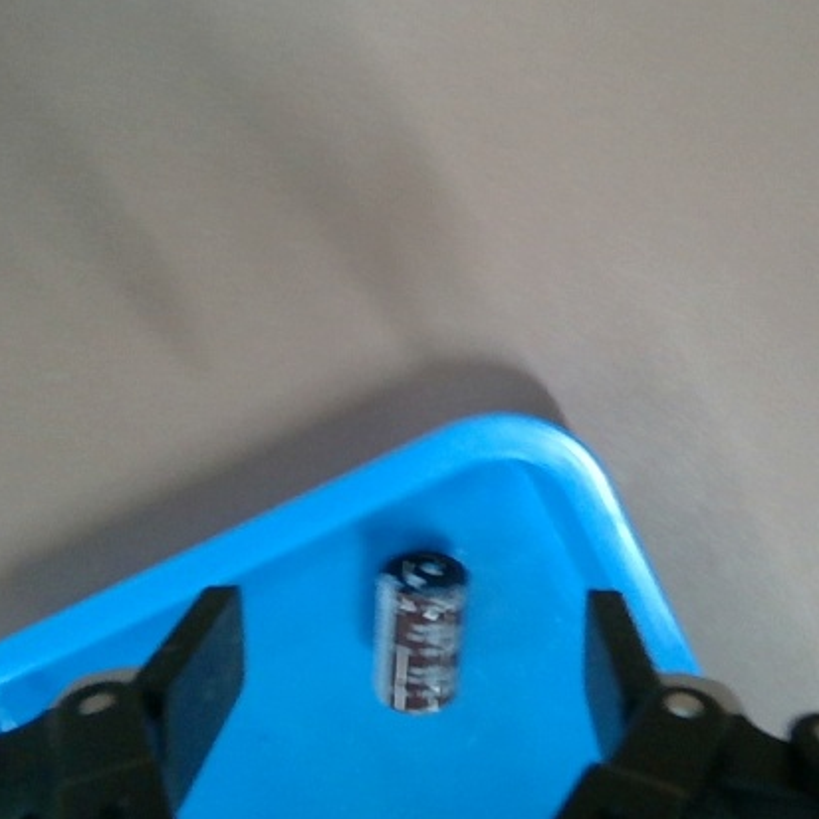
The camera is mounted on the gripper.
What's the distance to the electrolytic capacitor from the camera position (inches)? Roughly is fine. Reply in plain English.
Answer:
Depth: 10 inches.
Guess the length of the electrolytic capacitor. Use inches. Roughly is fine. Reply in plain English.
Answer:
Roughly 2 inches.
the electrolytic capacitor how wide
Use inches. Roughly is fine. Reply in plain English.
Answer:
roughly 1 inch
